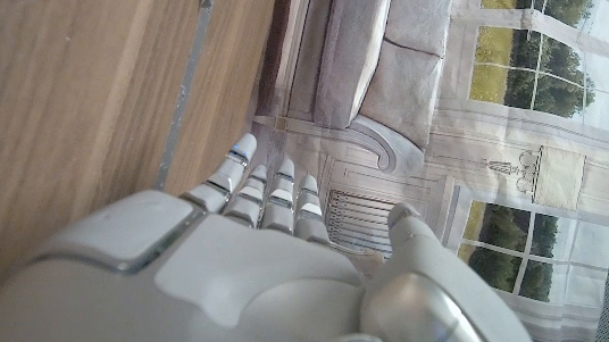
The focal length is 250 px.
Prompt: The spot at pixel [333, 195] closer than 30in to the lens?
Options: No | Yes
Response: Yes

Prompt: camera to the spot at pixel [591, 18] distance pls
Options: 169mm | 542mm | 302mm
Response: 542mm

